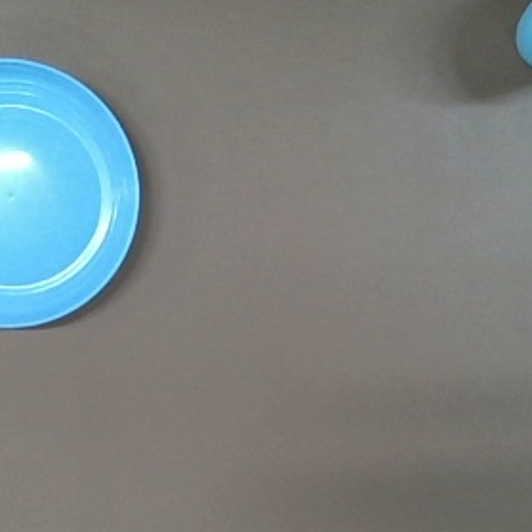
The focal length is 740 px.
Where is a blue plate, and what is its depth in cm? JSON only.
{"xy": [8, 187], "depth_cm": 56.3}
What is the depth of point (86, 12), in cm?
55.8
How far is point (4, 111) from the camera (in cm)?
55.6
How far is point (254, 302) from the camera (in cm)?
57.8
